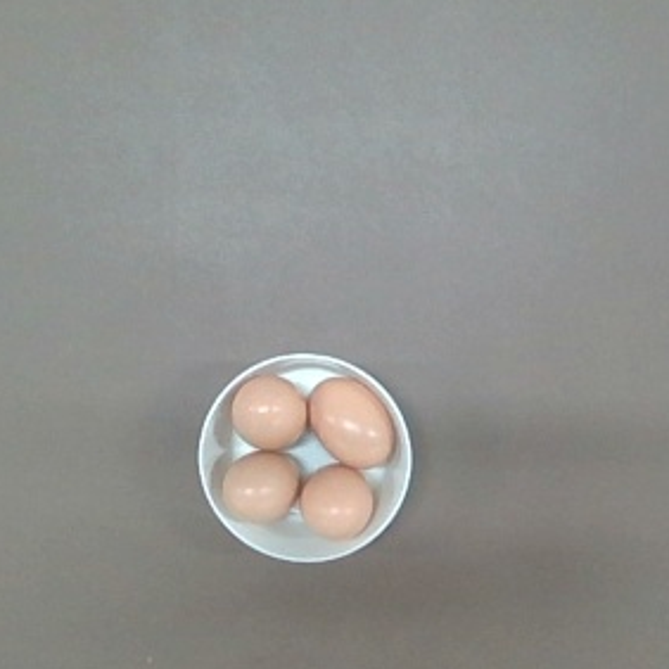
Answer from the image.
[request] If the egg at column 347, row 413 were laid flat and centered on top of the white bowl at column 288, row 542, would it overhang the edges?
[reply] no
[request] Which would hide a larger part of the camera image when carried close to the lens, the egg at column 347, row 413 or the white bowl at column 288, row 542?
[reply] the white bowl
